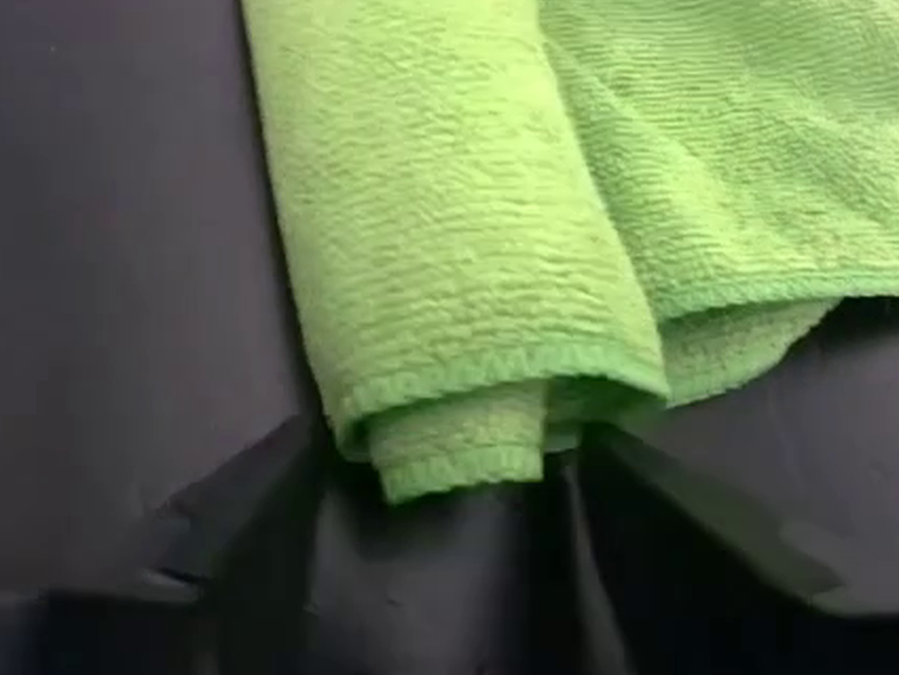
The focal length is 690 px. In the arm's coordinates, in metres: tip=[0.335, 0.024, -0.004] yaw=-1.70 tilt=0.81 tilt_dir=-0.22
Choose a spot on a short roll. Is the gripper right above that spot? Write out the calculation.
Short roll: at (430, 259)
Going straight down, the gripper lands at: (457, 441)
Offset right in the picture ~ -0.008 m
Offset up in the picture ~ 0.020 m
Picture right, in the arm's axes = (cos(yaw), sin(yaw)) = (cos(-1.70), sin(-1.70)) = (-0.129, -0.992)
Picture up, in the arm's axes = (-sin(yaw), cos(yaw)) = (0.992, -0.129)
Move = offset right * picture right + offset up * picture up = -0.008 * (-0.129, -0.992) + 0.020 * (0.992, -0.129) = (0.021, 0.005) m
New position = tip + move = (0.335, 0.024) + (0.021, 0.005) = (0.356, 0.029) m
Length of the move = sqrt(0.021**2 + 0.005**2) = 0.022 m
Lined up (within 0.02 m)? 0.022 >= 0.02, so no
